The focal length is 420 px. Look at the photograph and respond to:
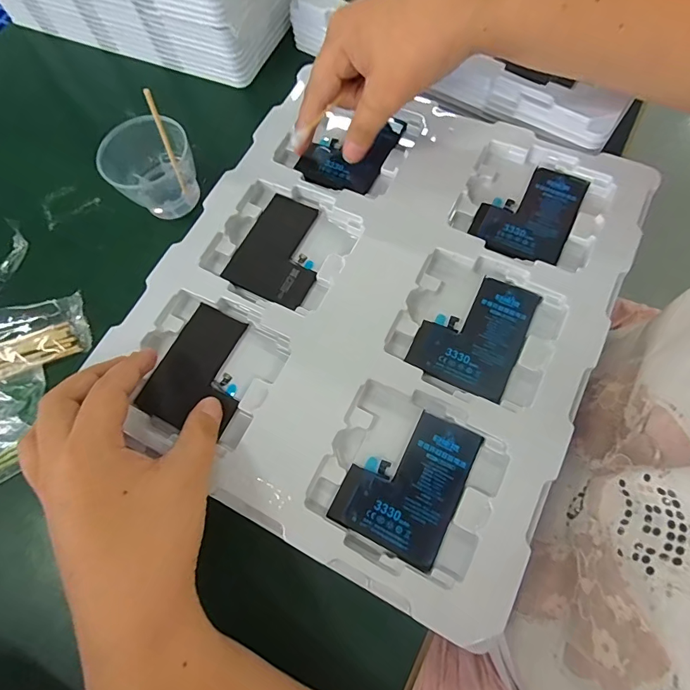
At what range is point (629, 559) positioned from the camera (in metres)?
0.186

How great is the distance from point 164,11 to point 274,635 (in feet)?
1.473

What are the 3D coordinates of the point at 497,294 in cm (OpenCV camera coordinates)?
(9.8, -3.3, 27.3)

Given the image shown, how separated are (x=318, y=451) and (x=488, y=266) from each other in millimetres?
163

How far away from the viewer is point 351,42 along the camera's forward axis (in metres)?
0.250

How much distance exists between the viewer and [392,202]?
29.7cm

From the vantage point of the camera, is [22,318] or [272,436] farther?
[22,318]

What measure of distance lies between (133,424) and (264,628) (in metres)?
0.136

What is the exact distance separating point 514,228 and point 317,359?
16.1cm

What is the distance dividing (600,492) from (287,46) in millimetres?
435

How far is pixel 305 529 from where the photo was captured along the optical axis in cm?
22.7

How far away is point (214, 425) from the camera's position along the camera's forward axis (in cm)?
24.1

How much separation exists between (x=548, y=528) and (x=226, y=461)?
20.2 cm

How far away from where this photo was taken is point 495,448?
240 millimetres

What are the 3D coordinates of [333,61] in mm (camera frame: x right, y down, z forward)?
(-7, -174, 262)

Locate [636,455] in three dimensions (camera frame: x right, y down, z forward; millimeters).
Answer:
(147, 56, 214)

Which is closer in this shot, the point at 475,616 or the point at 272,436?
the point at 475,616

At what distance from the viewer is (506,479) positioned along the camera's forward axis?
0.752 feet

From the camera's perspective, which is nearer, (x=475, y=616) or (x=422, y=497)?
(x=475, y=616)

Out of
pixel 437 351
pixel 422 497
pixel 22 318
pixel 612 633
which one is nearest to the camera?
pixel 612 633

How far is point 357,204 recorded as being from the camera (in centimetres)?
29.8

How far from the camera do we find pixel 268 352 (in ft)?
0.902

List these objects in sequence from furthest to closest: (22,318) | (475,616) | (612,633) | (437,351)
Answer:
(22,318), (437,351), (475,616), (612,633)
